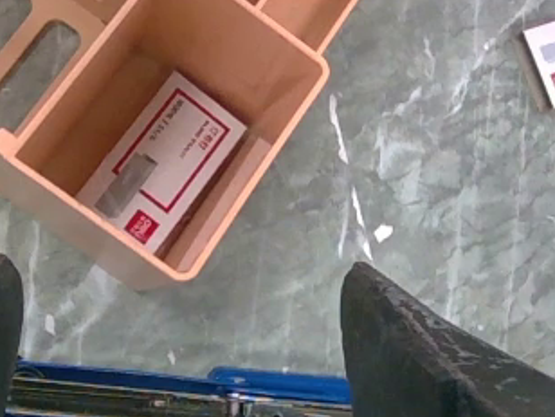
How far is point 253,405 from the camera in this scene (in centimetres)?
28.8

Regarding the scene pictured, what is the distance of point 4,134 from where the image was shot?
0.695ft

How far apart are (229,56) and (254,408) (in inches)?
5.04

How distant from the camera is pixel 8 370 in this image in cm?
13.6

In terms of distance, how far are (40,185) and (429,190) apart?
0.627ft

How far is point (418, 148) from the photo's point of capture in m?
0.354

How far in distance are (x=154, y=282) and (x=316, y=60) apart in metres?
0.089

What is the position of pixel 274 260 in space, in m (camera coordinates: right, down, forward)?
(-0.002, 0.021, 0.325)

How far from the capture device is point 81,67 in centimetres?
22.2

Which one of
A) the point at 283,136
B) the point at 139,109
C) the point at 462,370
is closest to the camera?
the point at 462,370

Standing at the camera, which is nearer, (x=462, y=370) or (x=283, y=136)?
(x=462, y=370)

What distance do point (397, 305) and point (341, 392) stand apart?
20.3cm

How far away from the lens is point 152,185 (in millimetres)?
297

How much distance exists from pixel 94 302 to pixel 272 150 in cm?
10.9

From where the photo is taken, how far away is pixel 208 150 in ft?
1.001

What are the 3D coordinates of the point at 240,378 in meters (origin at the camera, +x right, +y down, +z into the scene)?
(-0.015, 0.065, 0.302)

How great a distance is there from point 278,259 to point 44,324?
9.8 centimetres

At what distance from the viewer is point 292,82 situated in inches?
10.47

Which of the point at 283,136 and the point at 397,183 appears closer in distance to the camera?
the point at 283,136

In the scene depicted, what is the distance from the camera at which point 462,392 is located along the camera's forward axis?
0.283ft

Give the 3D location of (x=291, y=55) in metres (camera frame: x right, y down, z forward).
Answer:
(0.004, -0.050, 0.251)

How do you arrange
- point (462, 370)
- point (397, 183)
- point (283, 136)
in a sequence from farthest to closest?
point (397, 183) > point (283, 136) > point (462, 370)
